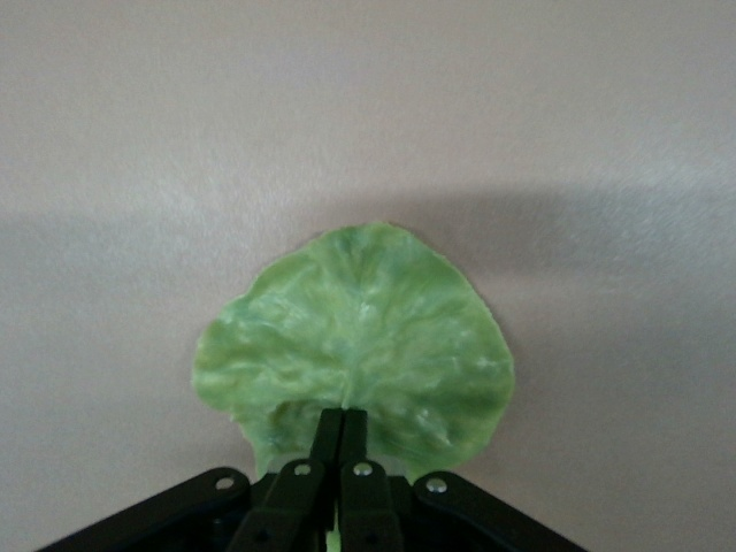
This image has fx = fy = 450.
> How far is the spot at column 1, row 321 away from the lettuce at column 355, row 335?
13.7 cm
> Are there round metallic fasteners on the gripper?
Yes, several silvery ones.
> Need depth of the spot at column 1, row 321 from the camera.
17.0 cm
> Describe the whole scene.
A black gripper reaches in from the bottom of the view with its fingers close together over a wrinkled green leaf, which looks like lettuce. The leaf is set against a plain, greyish, slightly shiny surface. Nothing else is on the visible part of the surface.
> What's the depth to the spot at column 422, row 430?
15.9 cm
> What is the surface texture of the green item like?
It is wrinkled and bumpy, with mottled lighter and darker green patches.
